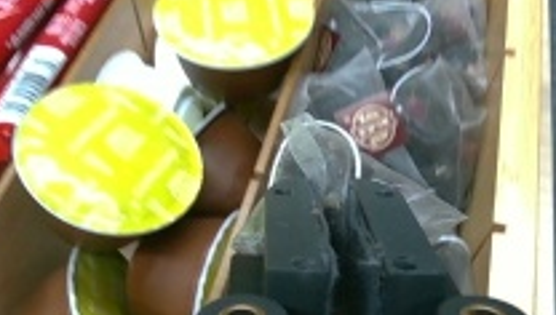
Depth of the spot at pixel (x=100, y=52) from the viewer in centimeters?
20.7
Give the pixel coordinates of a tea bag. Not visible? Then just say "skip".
(x=308, y=150)
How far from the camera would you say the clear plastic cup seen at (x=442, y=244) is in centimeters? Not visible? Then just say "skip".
skip
